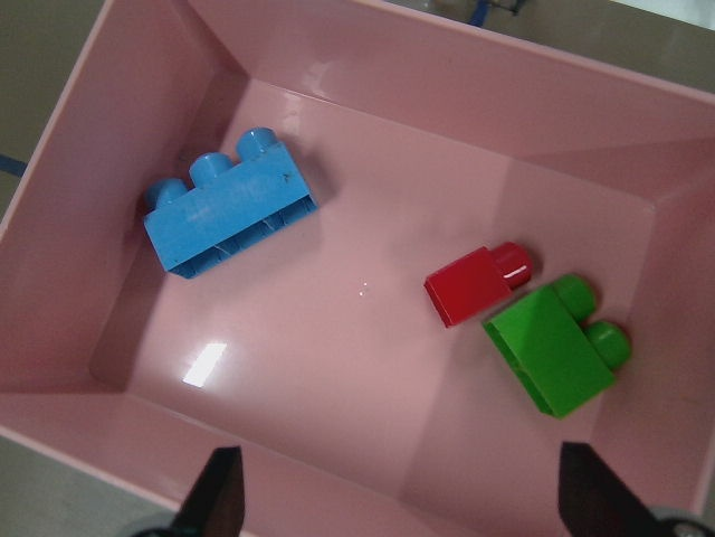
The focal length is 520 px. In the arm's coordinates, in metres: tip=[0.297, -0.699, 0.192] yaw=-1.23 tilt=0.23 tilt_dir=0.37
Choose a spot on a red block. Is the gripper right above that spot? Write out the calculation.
Red block: pixel (477, 280)
Where the gripper would land: (382, 390)
Offset right in the image ≈ 0.059 m
Offset up in the image ≈ 0.068 m
Image right, in the arm's axes = (cos(yaw), sin(yaw)) = (cos(-1.23), sin(-1.23)) = (0.334, -0.942)
Image up, in the arm's axes = (-sin(yaw), cos(yaw)) = (0.942, 0.334)
Move = offset right × image right + offset up × image up = 0.059 × (0.334, -0.942) + 0.068 × (0.942, 0.334) = (0.084, -0.033) m
New position = tip + move = (0.297, -0.699) + (0.084, -0.033) = (0.381, -0.732) m
Length of the move = √(0.084² + (-0.033)²) = 0.090 m
Lined up (within 0.02 m)? 0.090 ≥ 0.02, so no
